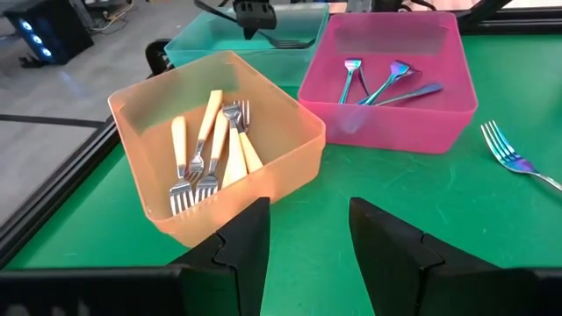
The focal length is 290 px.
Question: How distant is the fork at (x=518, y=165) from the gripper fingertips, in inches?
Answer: That's about 12.0 inches.

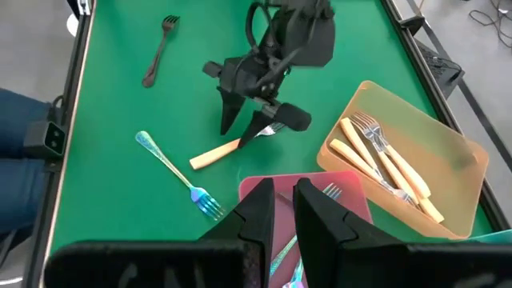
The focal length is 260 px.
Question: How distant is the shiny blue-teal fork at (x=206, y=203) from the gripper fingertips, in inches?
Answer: That's about 12.9 inches.

